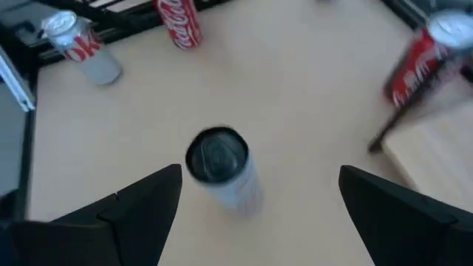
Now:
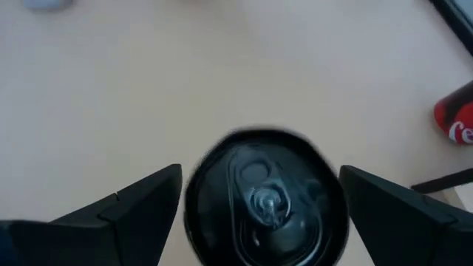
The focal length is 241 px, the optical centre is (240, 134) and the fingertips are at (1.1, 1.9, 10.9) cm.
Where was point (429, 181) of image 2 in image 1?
[375, 139]
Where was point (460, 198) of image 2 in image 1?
[388, 146]
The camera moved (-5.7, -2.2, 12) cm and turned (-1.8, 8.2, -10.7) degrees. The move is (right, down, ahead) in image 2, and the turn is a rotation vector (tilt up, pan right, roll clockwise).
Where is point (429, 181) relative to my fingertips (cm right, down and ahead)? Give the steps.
In image 1: (375, 139)
Lens distortion: small
With the camera's turn undone = (375, 139) rotated by (1.8, -8.2, 10.7) degrees = (330, 152)
Shift in x = 330 - 429 = -99 px
Pixels from centre = 330 - 240 = 90 px
Depth = (focal length * move right - pixels from centre * move ahead) / shift = (241 * (-5.7) - 90 * 12) / (-99) = (-1373.7 - 1080) / (-99) = -2453.7 / (-99) = 24.8 cm
Right of the camera ≈ 19.8 cm
Down from the camera ≈ 4.9 cm
Offset = (right, down, depth) - fingertips = (19.8, 4.9, 24.8) - (1.1, 1.9, 10.9) = (18.7, 3.0, 13.9) cm
Between the fingers? no
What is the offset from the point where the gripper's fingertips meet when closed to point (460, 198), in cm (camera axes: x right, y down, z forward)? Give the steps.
In image 1: (388, 146)
Lens distortion: small
With the camera's turn undone = (388, 146) rotated by (1.8, -8.2, 10.7) degrees = (340, 160)
Shift in x = 340 - 460 = -120 px
Pixels from centre = 340 - 240 = 100 px
Depth = (focal length * move right - pixels from centre * move ahead) / shift = (241 * (-5.7) - 100 * 12) / (-120) = (-1373.7 - 1200) / (-120) = -2573.7 / (-120) = 21.4 cm
Right of the camera ≈ 19.9 cm
Down from the camera ≈ 5.8 cm
Offset = (right, down, depth) - fingertips = (19.9, 5.8, 21.4) - (1.1, 1.9, 10.9) = (18.8, 3.9, 10.5) cm
Between the fingers? no
